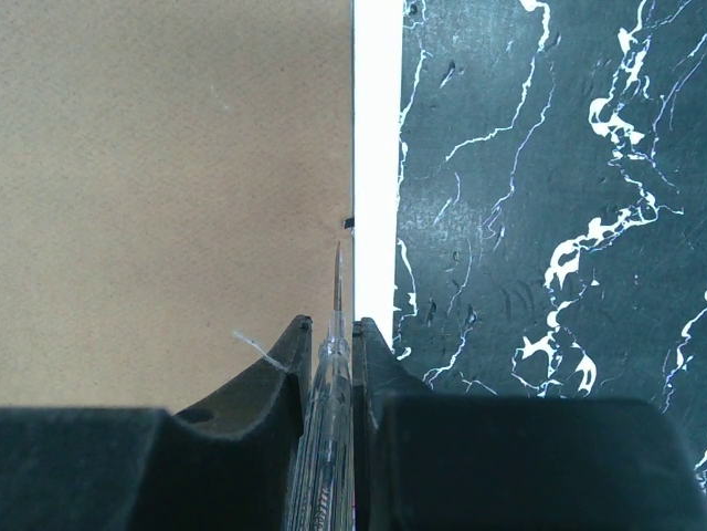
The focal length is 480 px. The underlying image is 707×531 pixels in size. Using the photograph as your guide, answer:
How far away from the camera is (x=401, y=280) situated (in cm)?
24.4

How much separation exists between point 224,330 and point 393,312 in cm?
8.6

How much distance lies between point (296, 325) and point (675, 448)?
0.355ft

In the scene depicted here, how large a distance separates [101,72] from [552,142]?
0.193 metres

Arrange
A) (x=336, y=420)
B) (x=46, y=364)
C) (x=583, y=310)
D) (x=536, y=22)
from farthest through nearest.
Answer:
(x=583, y=310)
(x=46, y=364)
(x=536, y=22)
(x=336, y=420)

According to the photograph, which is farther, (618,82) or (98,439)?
(618,82)

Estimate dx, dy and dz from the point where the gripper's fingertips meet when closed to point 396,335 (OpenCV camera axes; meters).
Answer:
(0.029, 0.019, 0.108)

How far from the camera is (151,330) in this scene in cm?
22.7

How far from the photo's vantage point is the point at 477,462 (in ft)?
0.101

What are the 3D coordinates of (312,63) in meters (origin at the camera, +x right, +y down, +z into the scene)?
(-0.016, -0.078, 0.186)

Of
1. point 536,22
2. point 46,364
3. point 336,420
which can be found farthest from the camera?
point 46,364

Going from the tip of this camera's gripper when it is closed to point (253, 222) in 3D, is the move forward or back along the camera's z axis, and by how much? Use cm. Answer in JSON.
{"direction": "forward", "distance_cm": 6.0}

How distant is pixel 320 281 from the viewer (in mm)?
222

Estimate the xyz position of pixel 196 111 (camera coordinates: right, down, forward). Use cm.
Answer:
(-6.2, -6.1, 19.0)

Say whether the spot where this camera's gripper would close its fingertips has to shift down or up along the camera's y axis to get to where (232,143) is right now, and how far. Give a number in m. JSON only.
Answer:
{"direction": "up", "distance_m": 0.069}

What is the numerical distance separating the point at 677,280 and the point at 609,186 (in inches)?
2.80

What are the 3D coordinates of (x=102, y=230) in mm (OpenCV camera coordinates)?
(-109, -15, 207)

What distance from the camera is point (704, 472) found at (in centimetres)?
31.1

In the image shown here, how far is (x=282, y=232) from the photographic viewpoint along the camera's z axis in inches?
8.33

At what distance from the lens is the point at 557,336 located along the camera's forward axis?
26.3 centimetres

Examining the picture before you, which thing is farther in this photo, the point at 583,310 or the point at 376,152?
the point at 583,310

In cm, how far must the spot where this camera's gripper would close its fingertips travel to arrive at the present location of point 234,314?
9.2

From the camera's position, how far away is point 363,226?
231mm

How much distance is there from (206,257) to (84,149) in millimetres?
64

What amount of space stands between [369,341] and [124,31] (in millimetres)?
151

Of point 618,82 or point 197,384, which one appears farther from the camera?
point 197,384

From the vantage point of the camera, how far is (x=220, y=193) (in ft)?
0.667
